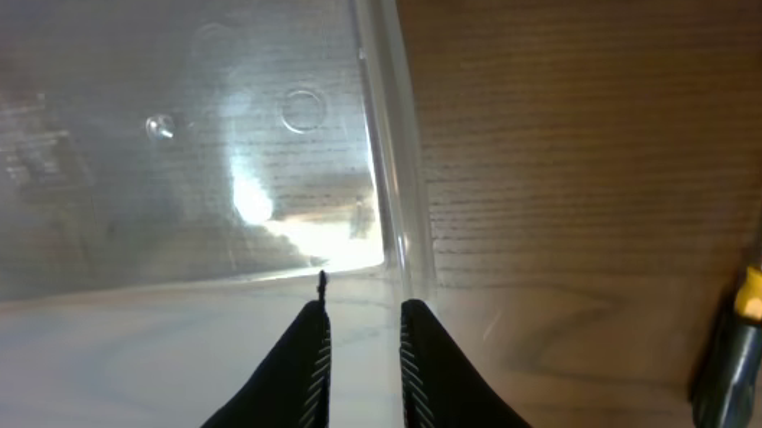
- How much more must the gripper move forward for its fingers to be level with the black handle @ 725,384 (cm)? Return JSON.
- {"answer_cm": 8.7}
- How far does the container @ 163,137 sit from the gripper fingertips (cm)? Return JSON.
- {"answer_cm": 14.1}
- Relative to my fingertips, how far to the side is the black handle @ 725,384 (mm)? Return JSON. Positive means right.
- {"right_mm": 171}
